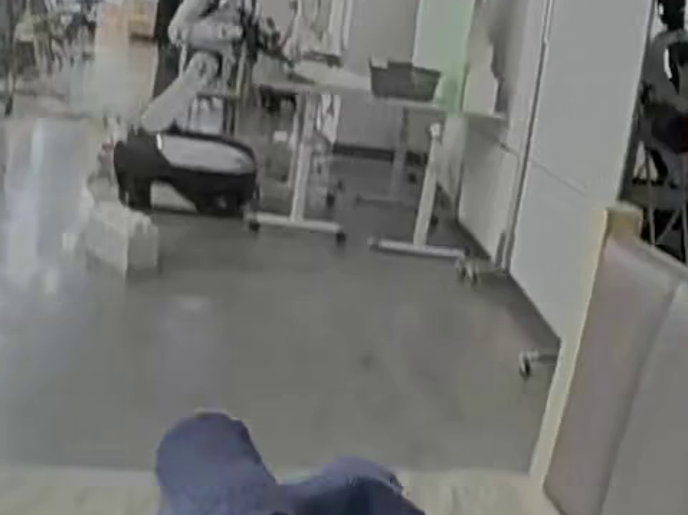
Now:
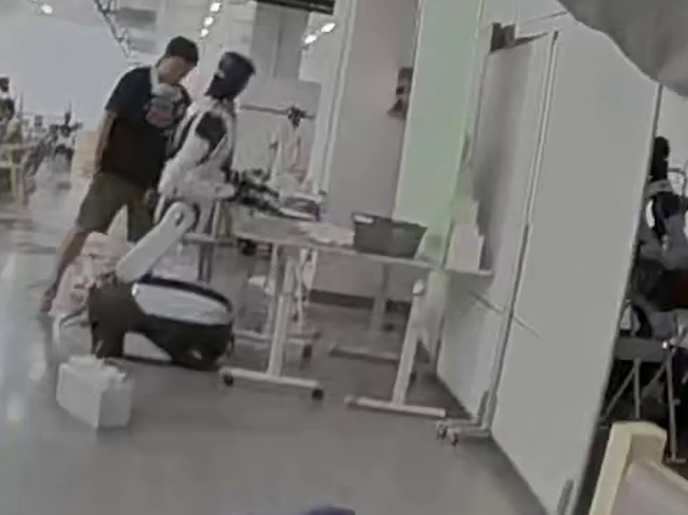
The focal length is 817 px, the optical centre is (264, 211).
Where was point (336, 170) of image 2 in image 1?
[354, 24]
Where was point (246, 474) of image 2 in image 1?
[270, 309]
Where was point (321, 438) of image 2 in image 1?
[346, 279]
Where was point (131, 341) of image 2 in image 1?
[157, 191]
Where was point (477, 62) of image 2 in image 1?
out of view
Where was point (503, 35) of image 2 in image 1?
out of view
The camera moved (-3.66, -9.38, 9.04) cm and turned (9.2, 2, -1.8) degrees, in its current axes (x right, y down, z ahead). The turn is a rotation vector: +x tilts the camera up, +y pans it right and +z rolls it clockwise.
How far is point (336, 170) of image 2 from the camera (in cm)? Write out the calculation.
In image 1: (354, 24)
Lens distortion: small
Corrected for the turn = (354, 24) rotated by (-9.2, -2, 1.8) degrees = (327, 161)
Parallax in x = 327 - 336 = -9 px, too small to triangulate
Depth by eye ≈ 562.3 cm
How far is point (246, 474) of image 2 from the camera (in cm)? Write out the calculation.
In image 1: (270, 309)
Lens distortion: too large to triangulate
Depth by eye ≈ 275.9 cm
